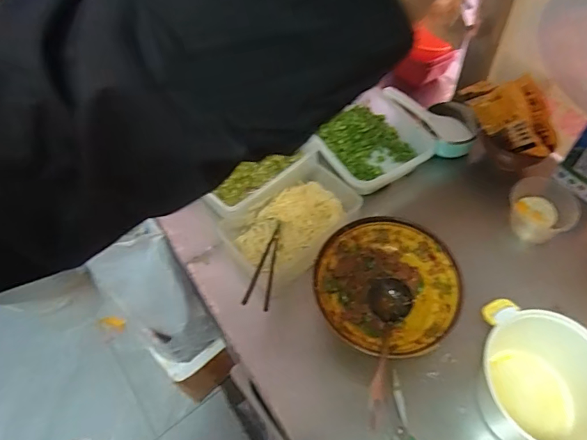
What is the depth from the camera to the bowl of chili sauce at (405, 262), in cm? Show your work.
Edges: (312, 288), (462, 288)
Real size across the view ~ 23.6 cm
Size in the image = 462 - 312 = 150 px
Focal length ~ 450 px
Depth = focal length * real size / size in the image = 450 * 23.6 / 150 = 70.8 cm
